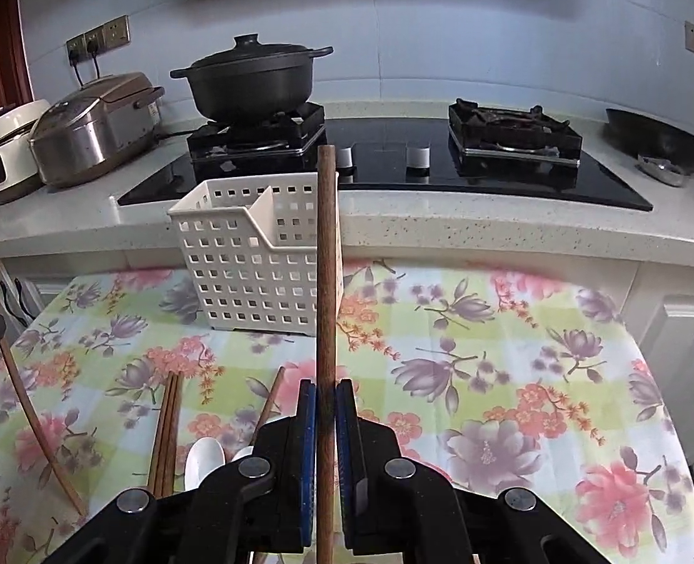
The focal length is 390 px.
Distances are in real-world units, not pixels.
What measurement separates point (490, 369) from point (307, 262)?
0.649 feet

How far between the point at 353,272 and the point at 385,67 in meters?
0.636

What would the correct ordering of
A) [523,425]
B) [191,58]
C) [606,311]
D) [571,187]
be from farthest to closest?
[191,58] > [571,187] > [606,311] > [523,425]

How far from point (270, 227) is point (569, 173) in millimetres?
458

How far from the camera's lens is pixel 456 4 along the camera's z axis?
71.1 cm

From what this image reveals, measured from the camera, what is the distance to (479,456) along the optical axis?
10.46 inches

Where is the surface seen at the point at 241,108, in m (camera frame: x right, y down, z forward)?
(-0.171, -0.289, 0.575)

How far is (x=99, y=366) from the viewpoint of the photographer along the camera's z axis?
368 mm

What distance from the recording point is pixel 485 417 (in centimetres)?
29.6

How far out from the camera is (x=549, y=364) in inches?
13.30

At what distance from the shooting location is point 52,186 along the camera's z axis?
0.674 meters

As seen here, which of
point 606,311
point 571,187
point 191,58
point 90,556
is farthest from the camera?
point 191,58

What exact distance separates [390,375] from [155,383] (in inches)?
9.18

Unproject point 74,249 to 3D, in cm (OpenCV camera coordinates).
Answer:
(-41.6, -5.6, 48.3)

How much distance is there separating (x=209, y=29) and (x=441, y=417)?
1.014 meters

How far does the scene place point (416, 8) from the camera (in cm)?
73.2

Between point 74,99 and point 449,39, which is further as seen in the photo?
point 449,39

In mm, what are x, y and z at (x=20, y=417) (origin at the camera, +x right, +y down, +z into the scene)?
(-363, 149, 295)

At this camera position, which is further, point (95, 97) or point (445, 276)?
point (95, 97)

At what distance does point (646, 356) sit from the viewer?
0.495 meters

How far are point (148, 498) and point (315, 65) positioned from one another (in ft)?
3.207

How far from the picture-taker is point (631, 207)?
0.414 m

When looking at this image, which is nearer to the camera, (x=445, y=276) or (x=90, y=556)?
(x=90, y=556)
